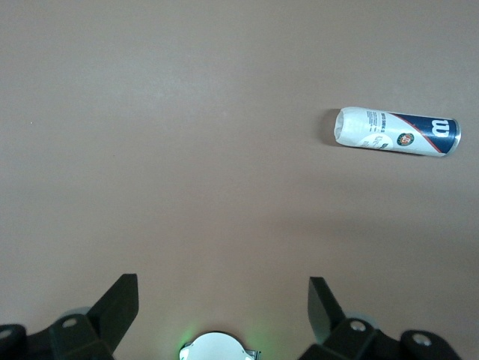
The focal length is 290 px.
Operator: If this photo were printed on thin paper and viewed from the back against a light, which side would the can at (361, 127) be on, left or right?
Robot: left
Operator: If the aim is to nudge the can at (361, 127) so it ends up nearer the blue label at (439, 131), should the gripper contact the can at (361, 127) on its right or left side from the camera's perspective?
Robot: left
